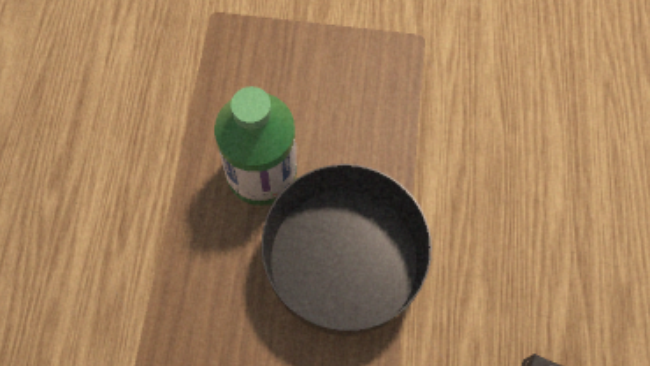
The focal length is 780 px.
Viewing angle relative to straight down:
20 deg
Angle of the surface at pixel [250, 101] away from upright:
90 deg
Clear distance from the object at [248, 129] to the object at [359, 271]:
0.009 m
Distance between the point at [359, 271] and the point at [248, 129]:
0.173 m
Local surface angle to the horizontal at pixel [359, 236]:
0 deg
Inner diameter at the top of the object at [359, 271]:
0.136 m
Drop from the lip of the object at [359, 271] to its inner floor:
0.052 m
